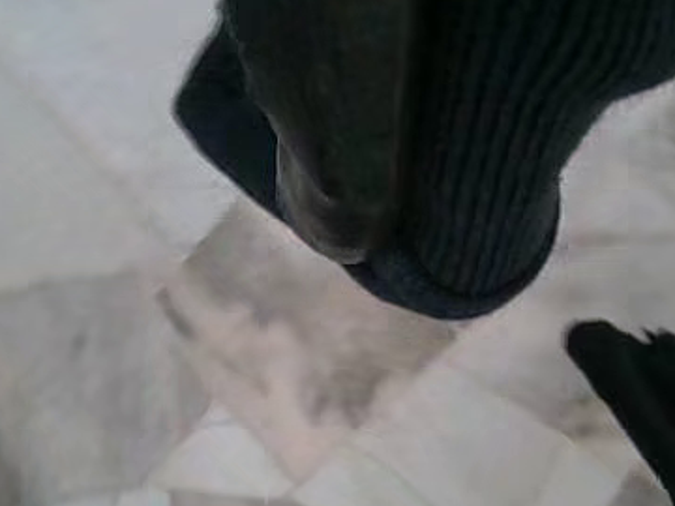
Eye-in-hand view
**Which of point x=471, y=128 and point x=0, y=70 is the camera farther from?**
point x=0, y=70

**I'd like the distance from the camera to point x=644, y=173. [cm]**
roughly 77.9 cm

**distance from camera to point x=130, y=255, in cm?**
roughly 82.1 cm

